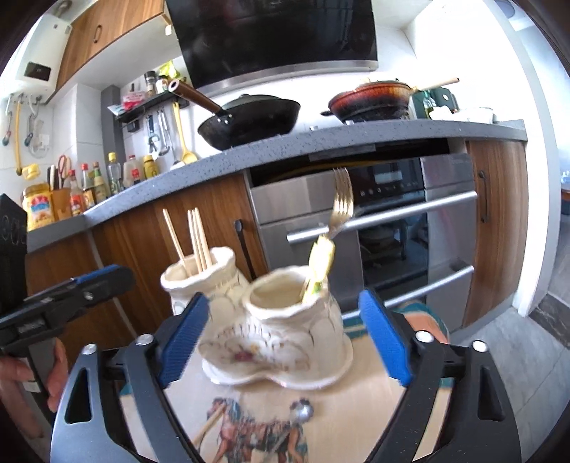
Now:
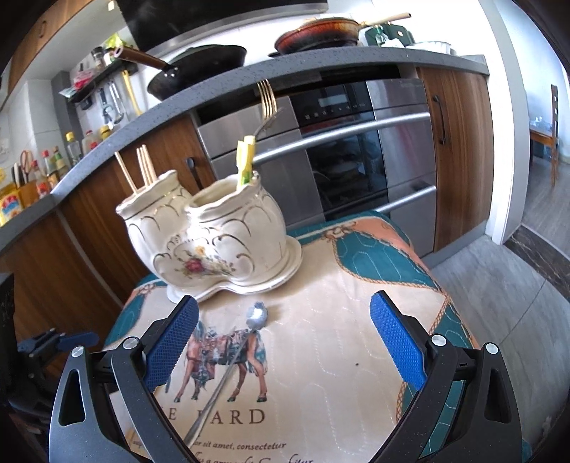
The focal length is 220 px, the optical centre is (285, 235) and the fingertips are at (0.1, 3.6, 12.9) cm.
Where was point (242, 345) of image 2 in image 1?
[283, 436]
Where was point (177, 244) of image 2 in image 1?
[229, 337]
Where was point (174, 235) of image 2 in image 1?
[227, 328]
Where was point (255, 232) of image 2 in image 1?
[319, 342]
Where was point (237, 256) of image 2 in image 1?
[295, 362]
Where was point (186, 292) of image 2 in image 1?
[225, 374]
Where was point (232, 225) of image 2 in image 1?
[298, 336]
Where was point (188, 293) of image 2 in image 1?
[227, 375]
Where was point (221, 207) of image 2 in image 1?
[290, 318]
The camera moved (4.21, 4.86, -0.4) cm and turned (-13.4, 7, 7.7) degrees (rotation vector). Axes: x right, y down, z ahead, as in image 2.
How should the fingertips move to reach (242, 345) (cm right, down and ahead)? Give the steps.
Match in image 1: (283, 436)
Lens distortion: too large to triangulate
Estimated depth ≈ 18.8 cm
Right of the camera ≈ -4.1 cm
Down from the camera ≈ 10.5 cm
From the fingertips = (right, down, depth) - fingertips = (-4.1, 10.5, 18.8) - (0.1, 3.6, 12.9) = (-4.2, 6.9, 5.9) cm
Between the fingers? no
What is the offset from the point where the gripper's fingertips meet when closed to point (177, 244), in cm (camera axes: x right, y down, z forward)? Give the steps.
Match in image 1: (229, 337)
Lens distortion: too large to triangulate
Estimated depth ≈ 19.9 cm
Right of the camera ≈ -10.7 cm
Down from the camera ≈ 0.9 cm
From the fingertips = (right, down, depth) - fingertips = (-10.7, 0.9, 19.9) - (0.1, 3.6, 12.9) = (-10.8, -2.7, 7.0) cm
Between the fingers? no
